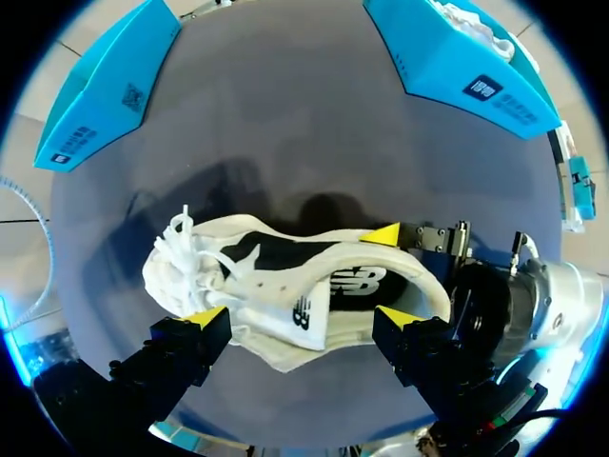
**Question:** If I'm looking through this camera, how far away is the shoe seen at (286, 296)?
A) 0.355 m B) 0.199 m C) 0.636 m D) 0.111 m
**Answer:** D)

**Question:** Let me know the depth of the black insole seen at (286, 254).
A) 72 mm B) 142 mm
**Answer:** B)

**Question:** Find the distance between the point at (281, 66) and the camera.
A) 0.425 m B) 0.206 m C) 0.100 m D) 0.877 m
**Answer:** B)

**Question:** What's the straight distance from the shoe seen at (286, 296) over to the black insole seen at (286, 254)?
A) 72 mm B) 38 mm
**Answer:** B)

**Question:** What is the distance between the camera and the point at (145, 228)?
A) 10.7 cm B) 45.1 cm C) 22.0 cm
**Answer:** C)

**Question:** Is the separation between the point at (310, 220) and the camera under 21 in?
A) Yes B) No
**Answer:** A)

